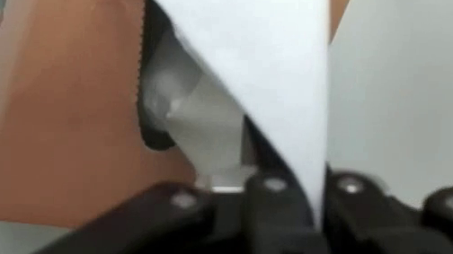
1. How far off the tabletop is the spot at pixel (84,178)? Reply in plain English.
Measured up from the tabletop, the spot at pixel (84,178) is at 12.3 cm.
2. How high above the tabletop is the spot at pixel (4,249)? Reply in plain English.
Relative to the tabletop, the height of the spot at pixel (4,249) is 0.0 cm.
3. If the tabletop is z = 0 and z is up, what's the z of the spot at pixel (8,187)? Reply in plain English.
Relative to the tabletop, the height of the spot at pixel (8,187) is 12.2 cm.
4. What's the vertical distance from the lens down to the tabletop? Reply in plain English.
The lens's height over the tabletop is 32.6 cm.
